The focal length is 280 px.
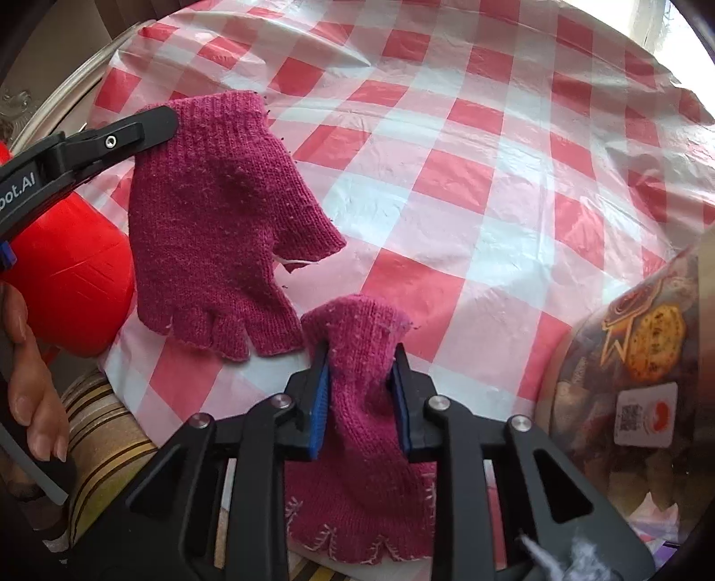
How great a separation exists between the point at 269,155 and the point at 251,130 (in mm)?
17

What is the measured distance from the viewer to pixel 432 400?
0.254 ft

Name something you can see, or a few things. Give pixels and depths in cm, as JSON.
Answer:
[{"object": "desk", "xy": [469, 134], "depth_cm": 21.5}]

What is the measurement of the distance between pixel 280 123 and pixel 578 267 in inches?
11.91

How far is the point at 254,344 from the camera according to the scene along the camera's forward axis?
14.6 centimetres

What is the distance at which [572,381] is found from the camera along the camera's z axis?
0.10 metres

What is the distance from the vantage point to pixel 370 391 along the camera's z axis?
4.03 inches

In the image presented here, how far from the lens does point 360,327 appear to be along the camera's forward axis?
108 mm

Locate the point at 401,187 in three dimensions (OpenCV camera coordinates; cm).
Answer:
(2.9, -6.6, 19.2)

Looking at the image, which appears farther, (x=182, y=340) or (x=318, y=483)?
(x=182, y=340)

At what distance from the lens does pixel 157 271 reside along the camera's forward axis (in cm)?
12.0

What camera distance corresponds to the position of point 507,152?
202 mm

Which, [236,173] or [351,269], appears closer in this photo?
[236,173]

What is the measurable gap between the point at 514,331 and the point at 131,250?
0.23m

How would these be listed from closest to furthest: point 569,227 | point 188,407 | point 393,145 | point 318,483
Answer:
point 318,483, point 188,407, point 569,227, point 393,145

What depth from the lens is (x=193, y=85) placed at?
227 millimetres

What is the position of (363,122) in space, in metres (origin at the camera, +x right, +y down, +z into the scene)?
(0.003, -0.149, 0.232)

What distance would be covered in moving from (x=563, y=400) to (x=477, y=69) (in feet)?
1.15
